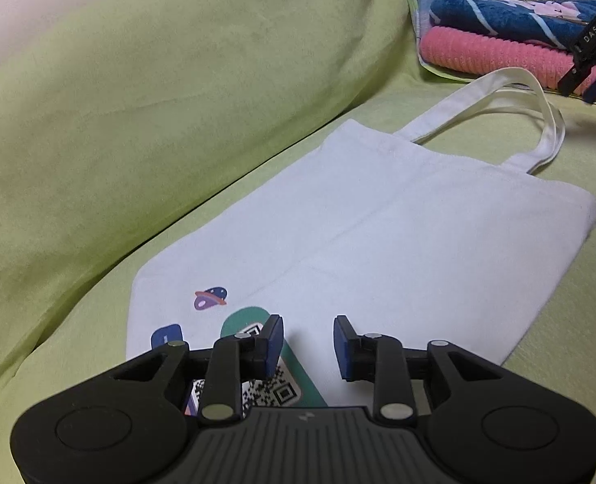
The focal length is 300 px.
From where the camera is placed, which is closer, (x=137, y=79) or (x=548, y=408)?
(x=548, y=408)

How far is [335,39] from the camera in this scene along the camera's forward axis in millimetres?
488

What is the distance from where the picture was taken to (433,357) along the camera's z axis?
0.08 meters

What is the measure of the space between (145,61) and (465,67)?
60.0 centimetres

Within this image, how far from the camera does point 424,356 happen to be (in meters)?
0.09

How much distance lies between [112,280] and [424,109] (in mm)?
560

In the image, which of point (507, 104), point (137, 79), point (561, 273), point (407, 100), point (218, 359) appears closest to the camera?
point (218, 359)

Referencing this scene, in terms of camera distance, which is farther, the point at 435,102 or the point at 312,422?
the point at 435,102

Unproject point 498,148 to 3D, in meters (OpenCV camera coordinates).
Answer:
(0.204, -0.100, 0.254)

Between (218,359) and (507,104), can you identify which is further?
(507,104)

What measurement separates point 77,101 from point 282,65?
347 mm

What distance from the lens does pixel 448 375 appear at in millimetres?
70

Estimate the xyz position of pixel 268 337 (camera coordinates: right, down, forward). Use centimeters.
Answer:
(-1.2, 3.6, 11.2)

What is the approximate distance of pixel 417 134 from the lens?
33.1cm

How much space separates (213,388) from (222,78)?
1.592ft

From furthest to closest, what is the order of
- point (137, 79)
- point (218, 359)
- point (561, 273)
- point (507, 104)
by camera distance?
point (137, 79)
point (507, 104)
point (561, 273)
point (218, 359)

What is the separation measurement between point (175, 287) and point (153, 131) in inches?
10.36

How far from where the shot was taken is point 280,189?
0.37 m

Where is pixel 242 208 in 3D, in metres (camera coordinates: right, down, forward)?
(-0.069, -0.042, 0.376)

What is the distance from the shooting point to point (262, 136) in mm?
498

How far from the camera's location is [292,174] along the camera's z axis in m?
0.39

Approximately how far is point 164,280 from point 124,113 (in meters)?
0.27

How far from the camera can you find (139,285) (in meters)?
0.34
